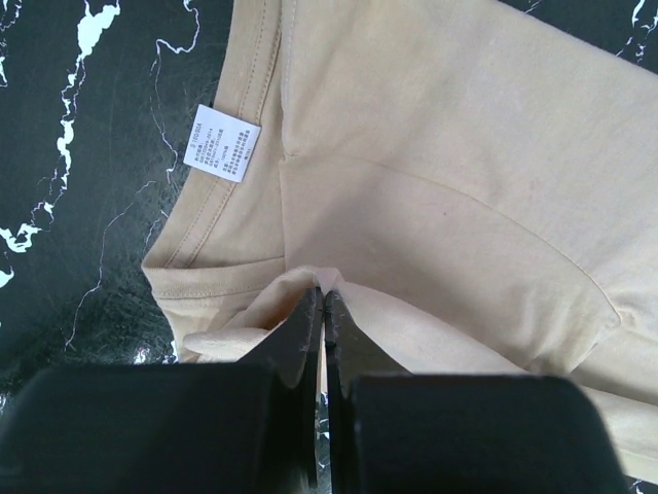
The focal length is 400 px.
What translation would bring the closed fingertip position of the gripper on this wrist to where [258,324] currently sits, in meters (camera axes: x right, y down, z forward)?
(-0.035, 0.019, 0.059)

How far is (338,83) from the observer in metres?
0.183

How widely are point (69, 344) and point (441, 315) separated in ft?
0.758

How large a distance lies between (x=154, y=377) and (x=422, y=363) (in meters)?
0.194

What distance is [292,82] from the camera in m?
0.178

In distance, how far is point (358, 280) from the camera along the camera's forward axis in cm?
22.5

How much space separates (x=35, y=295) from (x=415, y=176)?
234 mm

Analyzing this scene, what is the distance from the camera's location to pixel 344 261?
221 millimetres

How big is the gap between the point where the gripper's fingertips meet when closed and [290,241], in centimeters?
7.5

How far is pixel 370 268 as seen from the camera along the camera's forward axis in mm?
222

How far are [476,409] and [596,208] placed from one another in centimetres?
21.9

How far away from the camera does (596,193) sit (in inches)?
8.06

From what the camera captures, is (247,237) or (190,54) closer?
(190,54)

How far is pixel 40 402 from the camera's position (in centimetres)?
3.3

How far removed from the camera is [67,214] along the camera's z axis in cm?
22.1

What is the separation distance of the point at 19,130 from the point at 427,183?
213 mm

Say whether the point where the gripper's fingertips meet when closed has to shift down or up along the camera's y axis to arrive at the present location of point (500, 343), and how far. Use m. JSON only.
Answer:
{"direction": "down", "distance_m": 0.035}

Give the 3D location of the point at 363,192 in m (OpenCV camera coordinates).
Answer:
(0.017, -0.030, 0.208)

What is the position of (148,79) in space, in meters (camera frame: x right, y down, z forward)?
(-0.090, -0.085, 0.196)

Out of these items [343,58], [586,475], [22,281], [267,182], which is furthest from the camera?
[22,281]

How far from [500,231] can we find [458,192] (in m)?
0.032

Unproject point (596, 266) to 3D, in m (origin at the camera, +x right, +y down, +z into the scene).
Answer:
(0.146, 0.008, 0.218)

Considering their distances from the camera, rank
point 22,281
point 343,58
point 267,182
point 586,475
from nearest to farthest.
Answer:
1. point 586,475
2. point 343,58
3. point 267,182
4. point 22,281

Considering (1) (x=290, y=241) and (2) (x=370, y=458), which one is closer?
(2) (x=370, y=458)

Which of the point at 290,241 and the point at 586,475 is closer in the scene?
the point at 586,475

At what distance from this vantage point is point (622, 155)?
19.8 cm

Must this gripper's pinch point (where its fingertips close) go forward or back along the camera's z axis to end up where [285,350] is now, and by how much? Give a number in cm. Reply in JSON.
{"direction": "back", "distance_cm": 6.0}
